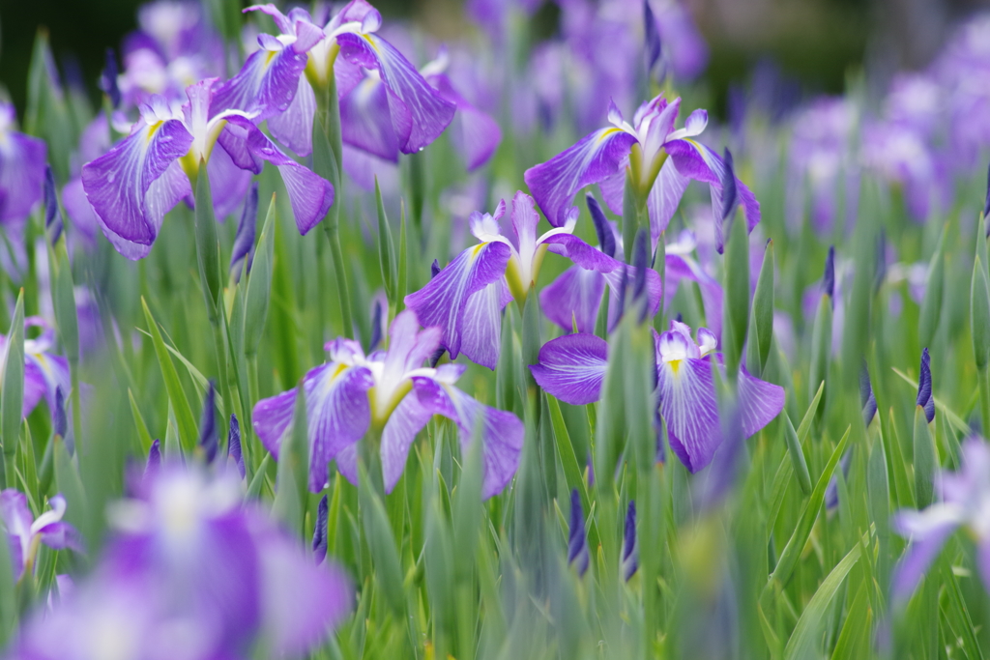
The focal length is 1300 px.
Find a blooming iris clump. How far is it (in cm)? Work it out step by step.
Location: (387, 408)
Edge pixels: (258, 402), (520, 421)
Size in the image = sqrt((520 - 258)**2 + (421 - 402)**2) = 263 px
Real size ~ 12.7 cm
Distance from the camera = focal length * real size / size in the image = 1300 * 12.7 / 263 = 62.8 cm
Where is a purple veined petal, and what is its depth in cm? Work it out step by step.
Location: (136, 182)
Edge pixels: (110, 242), (169, 120)
Size in the image = sqrt((169 - 110)**2 + (242 - 120)**2) = 136 px
Real size ~ 7.3 cm
Distance from the camera = focal length * real size / size in the image = 1300 * 7.3 / 136 = 69.8 cm
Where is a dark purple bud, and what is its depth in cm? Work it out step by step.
Location: (246, 236)
Edge pixels: (238, 280), (255, 181)
Size in the image = sqrt((255 - 238)**2 + (280 - 181)**2) = 100 px
Real size ~ 6.0 cm
Distance from the camera = focal length * real size / size in the image = 1300 * 6.0 / 100 = 78.0 cm
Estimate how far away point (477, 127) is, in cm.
92.6
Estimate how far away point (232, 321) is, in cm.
70.7
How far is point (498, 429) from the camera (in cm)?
63.0
